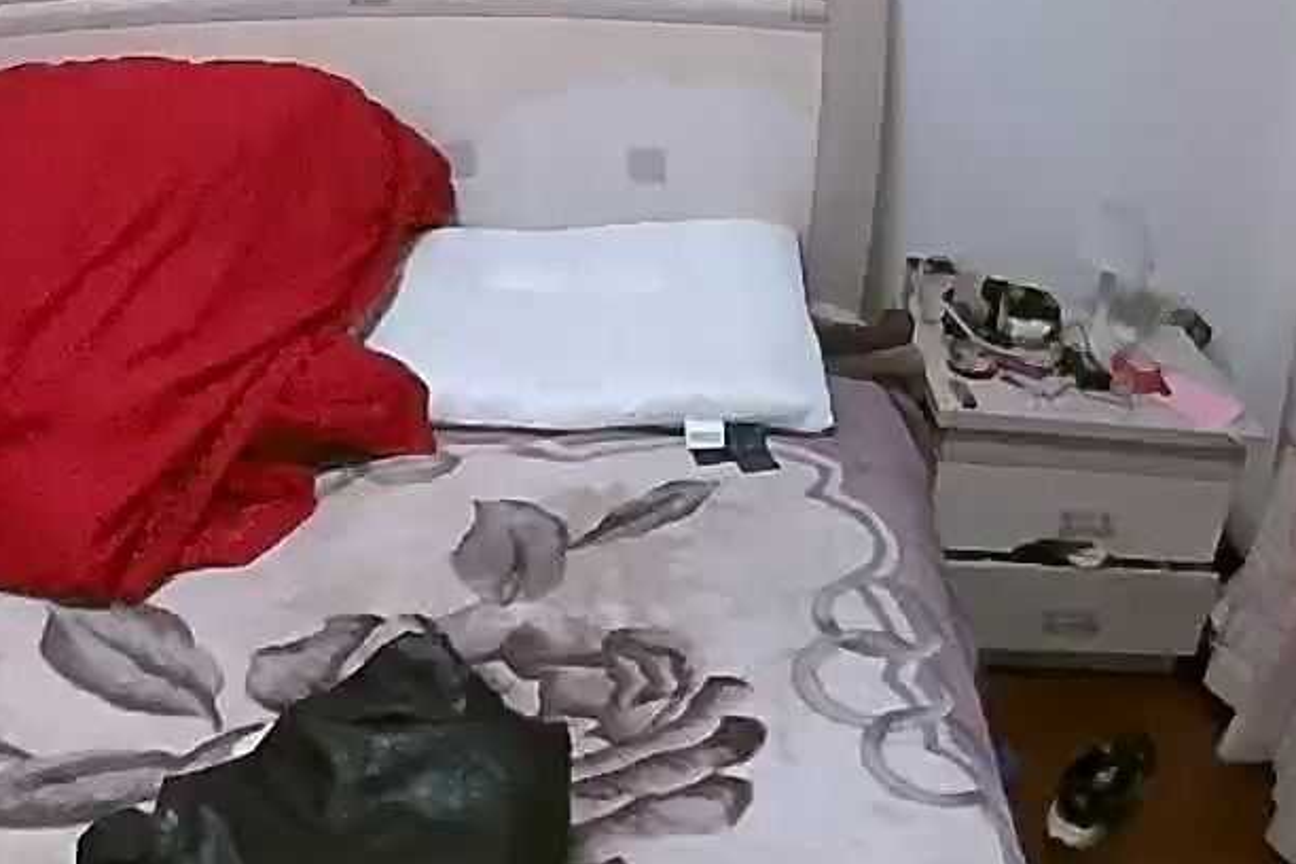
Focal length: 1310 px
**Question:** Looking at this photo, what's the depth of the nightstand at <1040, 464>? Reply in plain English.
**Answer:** The z-distance from the camera to the nightstand at <1040, 464> is 165.5 cm.

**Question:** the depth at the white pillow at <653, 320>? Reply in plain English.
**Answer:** The white pillow at <653, 320> has a depth from the camera of 158.5 cm.

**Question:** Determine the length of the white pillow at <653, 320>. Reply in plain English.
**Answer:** Along its longest axis, the white pillow at <653, 320> measures 54.0 cm.

